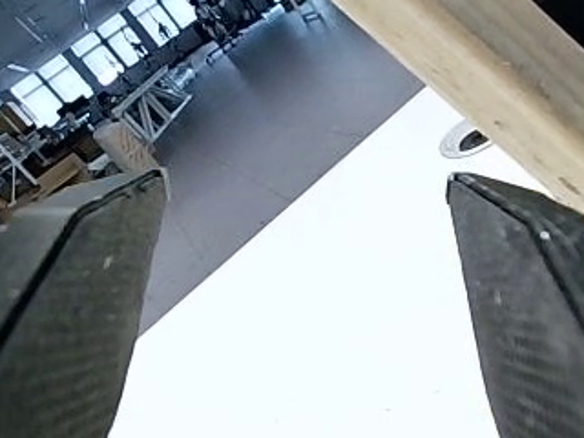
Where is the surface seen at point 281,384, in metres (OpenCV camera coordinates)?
(-0.005, 0.090, 0.317)

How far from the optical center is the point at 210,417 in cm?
33.5

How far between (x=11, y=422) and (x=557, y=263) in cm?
6.0

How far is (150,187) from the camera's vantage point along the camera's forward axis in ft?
0.316

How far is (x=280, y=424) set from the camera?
0.959ft

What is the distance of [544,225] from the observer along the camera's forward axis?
70mm

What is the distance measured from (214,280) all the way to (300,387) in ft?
0.620

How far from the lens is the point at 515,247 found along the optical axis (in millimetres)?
73

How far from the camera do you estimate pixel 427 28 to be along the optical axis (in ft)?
0.386

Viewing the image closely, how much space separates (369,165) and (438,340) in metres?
0.225

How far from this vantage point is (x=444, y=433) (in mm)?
228

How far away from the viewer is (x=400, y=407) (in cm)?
25.1

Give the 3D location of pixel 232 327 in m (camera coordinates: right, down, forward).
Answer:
(-0.041, 0.075, 0.398)

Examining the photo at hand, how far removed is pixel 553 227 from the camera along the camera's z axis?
69mm

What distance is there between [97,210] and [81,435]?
0.028 meters

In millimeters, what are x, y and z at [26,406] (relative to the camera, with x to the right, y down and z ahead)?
(-27, 19, 60)

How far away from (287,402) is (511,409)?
0.236 metres
